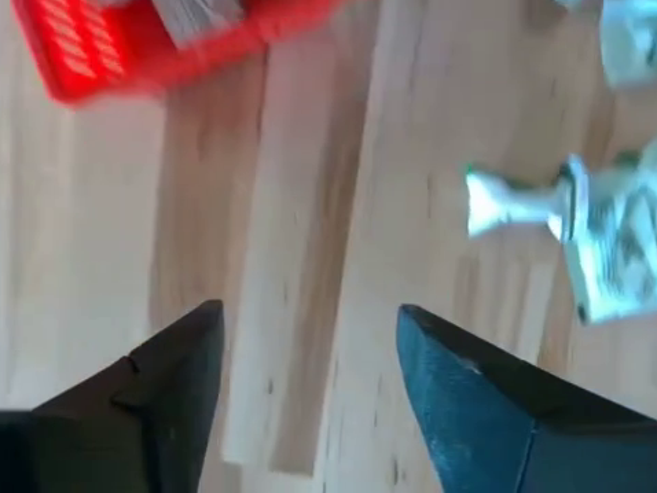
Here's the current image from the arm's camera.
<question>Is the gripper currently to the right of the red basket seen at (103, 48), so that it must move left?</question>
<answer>Yes</answer>
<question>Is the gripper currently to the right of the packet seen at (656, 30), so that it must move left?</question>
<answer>No</answer>
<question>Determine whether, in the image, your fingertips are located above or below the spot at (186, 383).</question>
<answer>In the image, the fingertips are above the spot at (186, 383).</answer>
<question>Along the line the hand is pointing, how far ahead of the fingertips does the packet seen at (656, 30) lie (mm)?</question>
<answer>To be level with the packet seen at (656, 30), the gripper must still advance 95mm.</answer>
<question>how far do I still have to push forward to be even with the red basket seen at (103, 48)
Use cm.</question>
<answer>Along where the gripper points, the separation between its tips and the red basket seen at (103, 48) is 9.2cm.</answer>
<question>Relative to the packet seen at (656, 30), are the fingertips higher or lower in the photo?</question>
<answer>The fingertips are lower in the photo.</answer>
